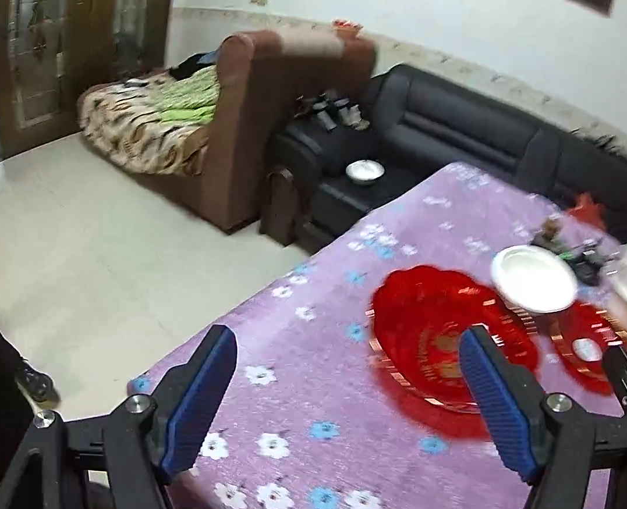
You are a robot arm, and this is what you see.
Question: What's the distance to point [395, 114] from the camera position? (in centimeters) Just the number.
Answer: 166.9

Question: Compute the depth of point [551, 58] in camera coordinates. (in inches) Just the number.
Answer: 51.8

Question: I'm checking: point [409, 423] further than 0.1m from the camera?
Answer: yes

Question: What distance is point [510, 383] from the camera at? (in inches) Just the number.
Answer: 3.4

